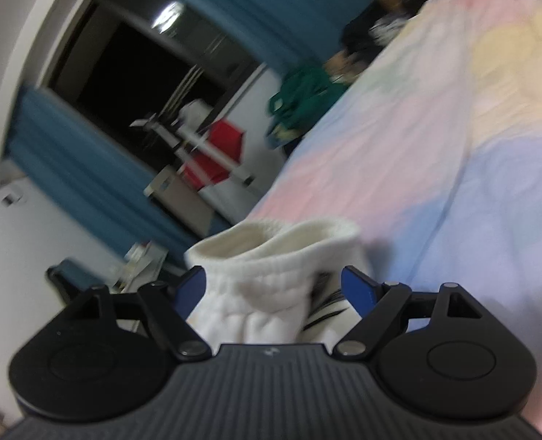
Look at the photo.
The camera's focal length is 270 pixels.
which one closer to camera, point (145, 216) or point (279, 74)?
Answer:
point (279, 74)
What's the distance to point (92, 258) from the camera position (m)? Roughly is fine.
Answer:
2.0
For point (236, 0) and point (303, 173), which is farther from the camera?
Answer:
point (236, 0)
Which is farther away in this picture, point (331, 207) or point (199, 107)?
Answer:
point (199, 107)
